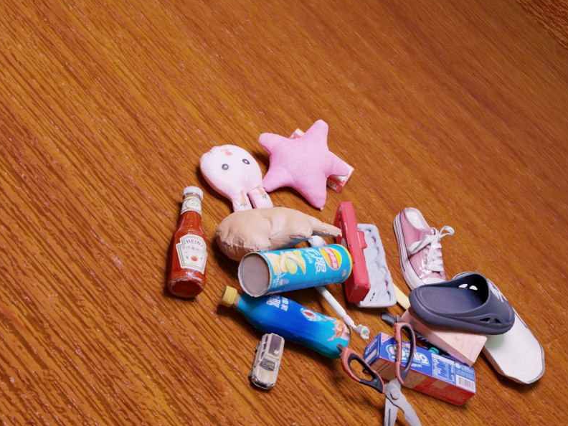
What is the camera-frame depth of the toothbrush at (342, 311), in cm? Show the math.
Opposite edges: (315, 287), (369, 338)
True size across the line of sight ≈ 12.6 cm
Size in the image = sqrt((369 - 315)^2 + (338 - 287)^2) = 74 px
Focal length ≈ 660 px
Depth = focal length * true size / size in the image = 660 * 12.6 / 74 = 112.4 cm
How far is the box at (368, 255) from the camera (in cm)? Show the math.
Opposite edges: (350, 202), (369, 308)
True size across the line of sight ≈ 20.3 cm
Size in the image = sqrt((369 - 350)^2 + (308 - 202)^2) = 108 px
Depth = focal length * true size / size in the image = 660 * 20.3 / 108 = 124.1 cm
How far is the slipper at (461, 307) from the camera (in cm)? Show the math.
Opposite edges: (409, 295), (515, 314)
True size across the line of sight ≈ 20.6 cm
Size in the image = sqrt((515 - 409)^2 + (314 - 295)^2) = 108 px
Depth = focal length * true size / size in the image = 660 * 20.6 / 108 = 125.9 cm
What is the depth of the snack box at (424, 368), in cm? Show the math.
Opposite edges: (364, 348), (476, 391)
True size across the line of sight ≈ 21.1 cm
Size in the image = sqrt((476 - 364)^2 + (391 - 348)^2) = 120 px
Depth = focal length * true size / size in the image = 660 * 21.1 / 120 = 116.1 cm
